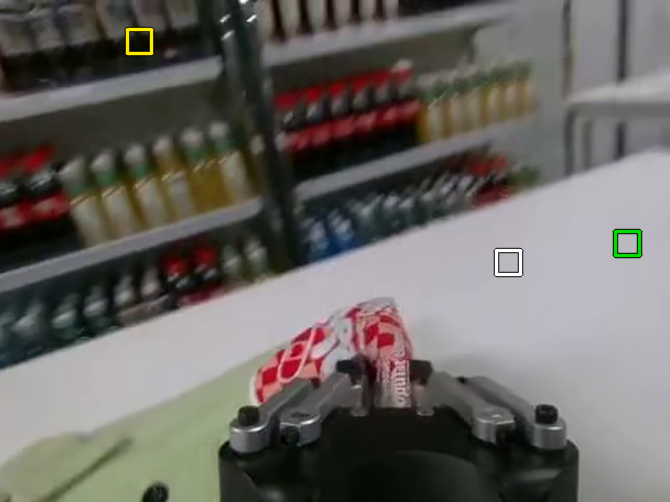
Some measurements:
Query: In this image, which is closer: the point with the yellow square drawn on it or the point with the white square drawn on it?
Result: point with the white square drawn on it
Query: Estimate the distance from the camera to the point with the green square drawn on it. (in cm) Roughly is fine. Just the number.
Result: 47
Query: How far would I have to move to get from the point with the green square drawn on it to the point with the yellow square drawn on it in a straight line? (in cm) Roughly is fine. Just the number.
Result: 111
